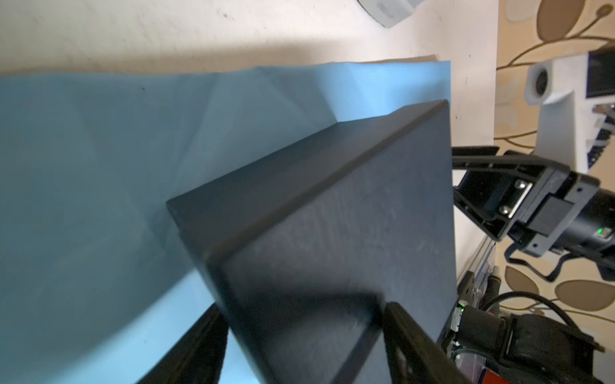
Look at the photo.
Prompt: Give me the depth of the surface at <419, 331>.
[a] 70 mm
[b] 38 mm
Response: a

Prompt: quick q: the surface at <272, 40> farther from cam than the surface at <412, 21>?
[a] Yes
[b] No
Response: b

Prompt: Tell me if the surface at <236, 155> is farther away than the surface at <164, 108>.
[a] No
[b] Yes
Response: b

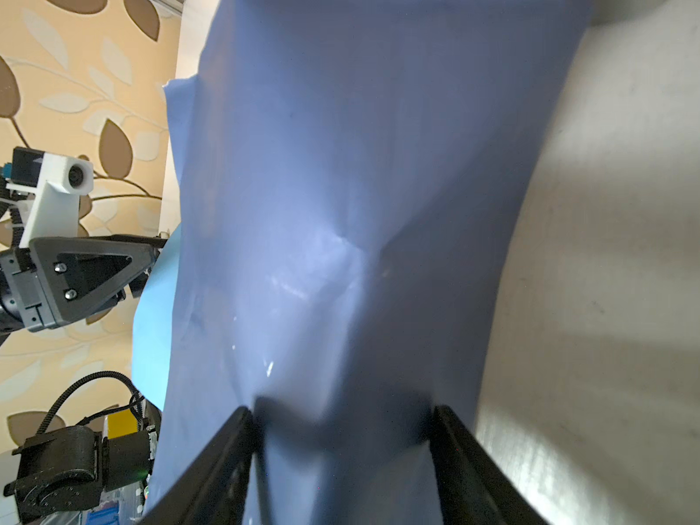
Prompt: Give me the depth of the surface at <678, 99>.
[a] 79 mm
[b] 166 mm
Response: a

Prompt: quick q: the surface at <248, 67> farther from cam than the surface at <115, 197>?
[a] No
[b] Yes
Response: a

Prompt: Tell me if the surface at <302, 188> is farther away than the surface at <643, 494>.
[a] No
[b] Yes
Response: a

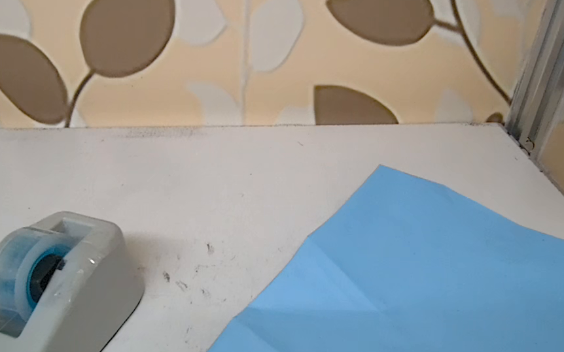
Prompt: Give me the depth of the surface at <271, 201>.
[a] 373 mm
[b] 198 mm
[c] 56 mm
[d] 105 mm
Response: a

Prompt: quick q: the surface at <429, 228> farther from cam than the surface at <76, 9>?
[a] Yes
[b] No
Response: b

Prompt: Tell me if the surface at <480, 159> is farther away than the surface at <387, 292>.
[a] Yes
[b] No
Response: a

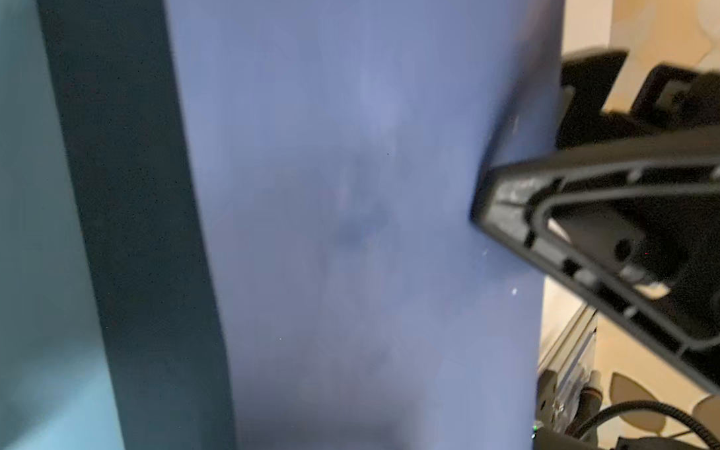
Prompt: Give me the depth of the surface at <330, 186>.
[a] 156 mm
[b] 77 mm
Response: b

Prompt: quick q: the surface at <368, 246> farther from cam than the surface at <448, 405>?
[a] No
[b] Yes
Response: a

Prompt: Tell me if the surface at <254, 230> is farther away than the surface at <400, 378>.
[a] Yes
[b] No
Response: b

